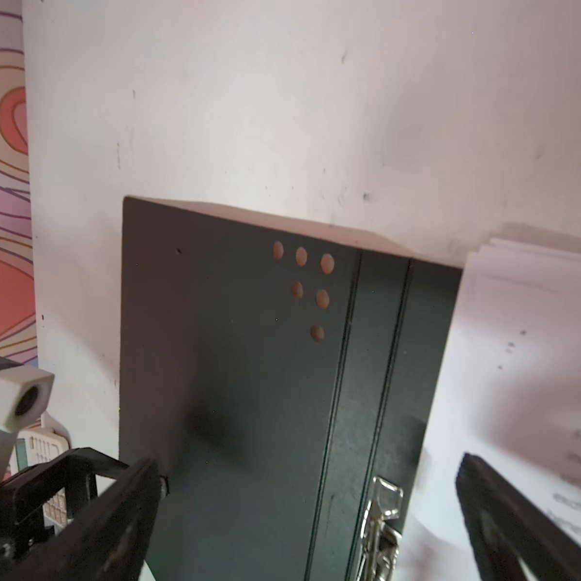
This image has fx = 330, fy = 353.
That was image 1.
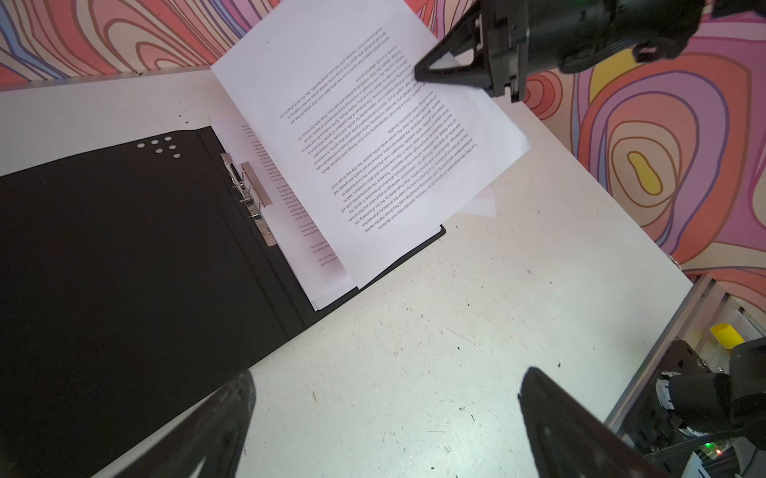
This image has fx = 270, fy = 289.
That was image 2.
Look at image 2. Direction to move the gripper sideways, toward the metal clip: left.
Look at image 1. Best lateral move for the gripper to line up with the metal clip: right.
